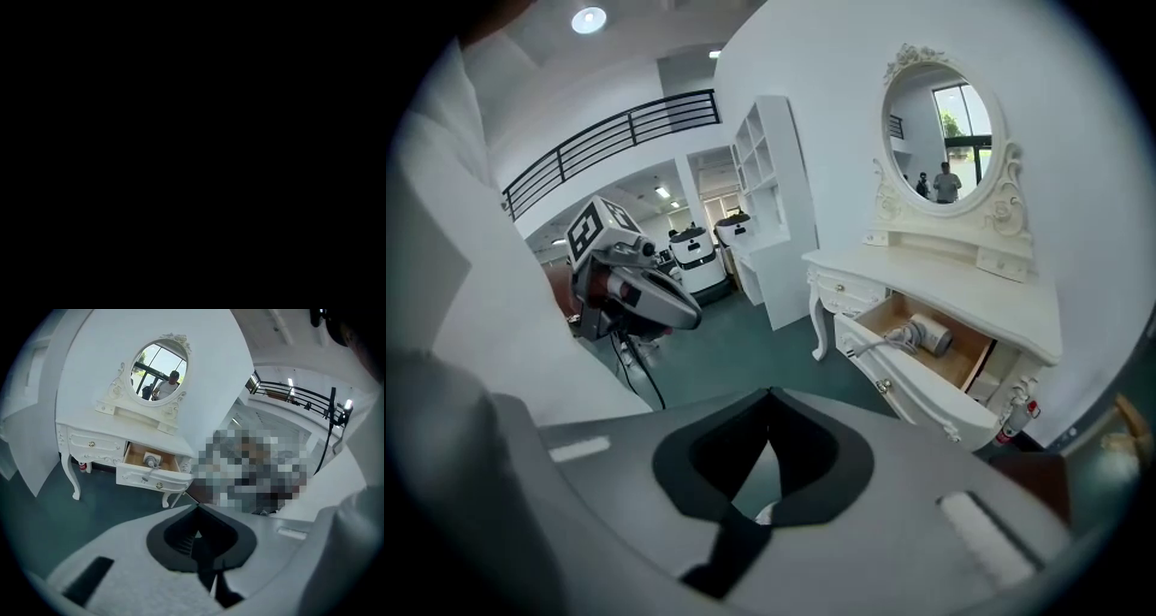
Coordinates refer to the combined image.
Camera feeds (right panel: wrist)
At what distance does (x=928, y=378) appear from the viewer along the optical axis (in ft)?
0.79

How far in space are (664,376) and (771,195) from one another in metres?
2.19

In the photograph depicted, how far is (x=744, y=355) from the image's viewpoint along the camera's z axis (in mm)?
1516

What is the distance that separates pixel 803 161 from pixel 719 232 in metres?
1.74

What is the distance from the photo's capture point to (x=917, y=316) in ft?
1.35

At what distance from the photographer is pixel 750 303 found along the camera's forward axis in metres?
2.32

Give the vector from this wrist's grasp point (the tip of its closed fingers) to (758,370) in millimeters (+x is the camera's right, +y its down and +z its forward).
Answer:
(-92, 443, 1233)

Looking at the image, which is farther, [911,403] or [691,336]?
[691,336]

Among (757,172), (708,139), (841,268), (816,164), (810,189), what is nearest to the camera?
(841,268)

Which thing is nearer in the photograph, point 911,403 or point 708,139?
point 911,403

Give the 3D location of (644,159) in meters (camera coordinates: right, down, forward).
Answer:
(-2.176, -2.514, 2.269)

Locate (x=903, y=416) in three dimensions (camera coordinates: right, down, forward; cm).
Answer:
(25.7, 21.5, 27.5)

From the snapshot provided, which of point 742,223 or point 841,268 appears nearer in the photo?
point 841,268

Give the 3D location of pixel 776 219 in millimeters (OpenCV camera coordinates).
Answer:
(59, -1004, 2029)

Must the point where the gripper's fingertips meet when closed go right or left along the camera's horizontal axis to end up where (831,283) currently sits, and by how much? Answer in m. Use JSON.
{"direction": "right", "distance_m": 0.270}

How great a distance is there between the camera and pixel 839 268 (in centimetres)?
67.6

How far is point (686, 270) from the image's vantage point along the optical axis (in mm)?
2390

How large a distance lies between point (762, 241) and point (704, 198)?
10.793 feet

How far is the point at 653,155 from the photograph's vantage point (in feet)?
7.52

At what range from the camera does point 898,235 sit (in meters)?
0.73

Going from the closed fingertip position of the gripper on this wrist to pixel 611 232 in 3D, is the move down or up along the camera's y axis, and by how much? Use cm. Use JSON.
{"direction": "up", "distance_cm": 12.7}

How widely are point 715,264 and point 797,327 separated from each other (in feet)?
5.26

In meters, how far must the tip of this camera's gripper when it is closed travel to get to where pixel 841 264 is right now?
0.70

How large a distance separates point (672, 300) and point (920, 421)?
0.43 meters

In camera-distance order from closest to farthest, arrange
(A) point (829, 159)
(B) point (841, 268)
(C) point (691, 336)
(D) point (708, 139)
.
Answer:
(B) point (841, 268)
(A) point (829, 159)
(C) point (691, 336)
(D) point (708, 139)

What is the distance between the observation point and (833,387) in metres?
1.06

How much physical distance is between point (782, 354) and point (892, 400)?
1.15 metres
